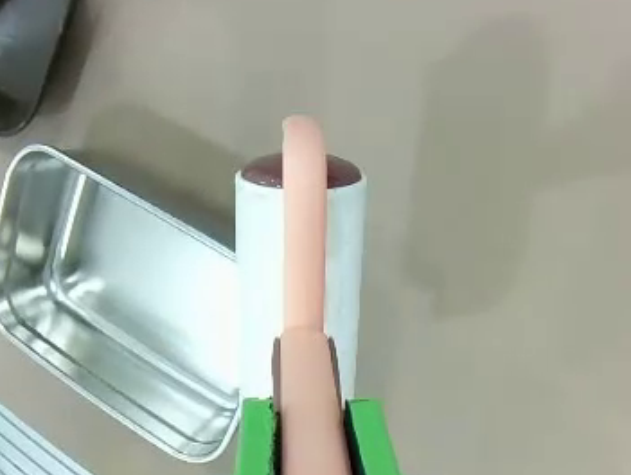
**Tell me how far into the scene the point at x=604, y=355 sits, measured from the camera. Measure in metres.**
around 0.31 metres

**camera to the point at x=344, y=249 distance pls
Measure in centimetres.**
around 20 centimetres

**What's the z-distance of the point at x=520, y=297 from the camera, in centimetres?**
around 32 centimetres

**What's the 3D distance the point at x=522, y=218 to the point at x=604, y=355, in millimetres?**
around 83 millimetres

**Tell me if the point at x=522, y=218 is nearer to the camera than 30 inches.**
yes

